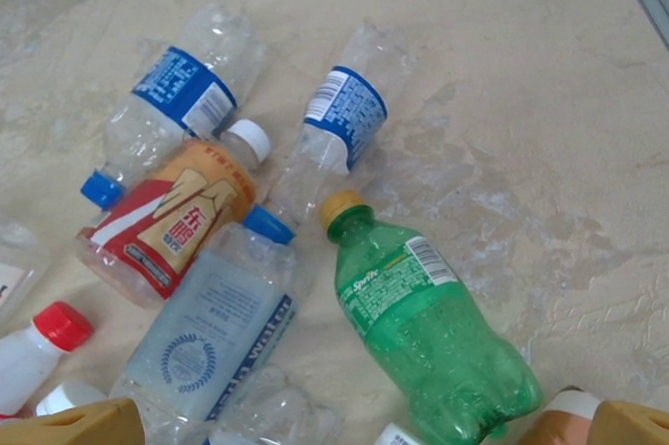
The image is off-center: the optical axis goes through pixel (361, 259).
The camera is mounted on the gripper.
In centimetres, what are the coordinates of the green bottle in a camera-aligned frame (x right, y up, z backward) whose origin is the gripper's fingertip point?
(4.6, -2.0, -10.3)
